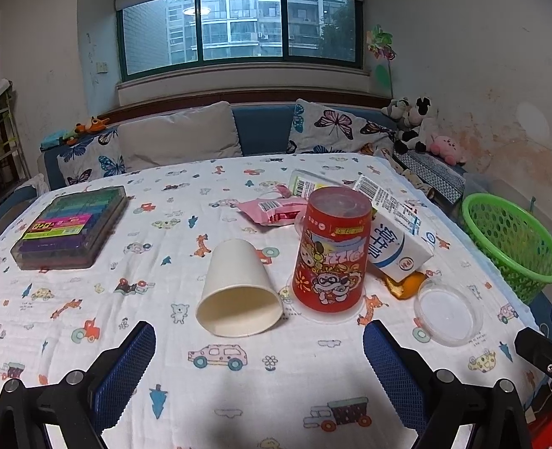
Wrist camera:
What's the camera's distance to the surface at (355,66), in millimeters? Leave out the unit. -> 1902
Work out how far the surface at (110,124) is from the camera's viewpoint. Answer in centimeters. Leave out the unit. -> 125.9
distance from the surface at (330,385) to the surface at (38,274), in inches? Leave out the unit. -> 17.6
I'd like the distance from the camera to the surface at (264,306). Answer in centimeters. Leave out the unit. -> 22.8
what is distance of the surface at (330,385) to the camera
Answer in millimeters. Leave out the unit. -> 185
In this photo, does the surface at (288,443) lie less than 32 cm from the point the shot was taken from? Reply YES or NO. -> YES.
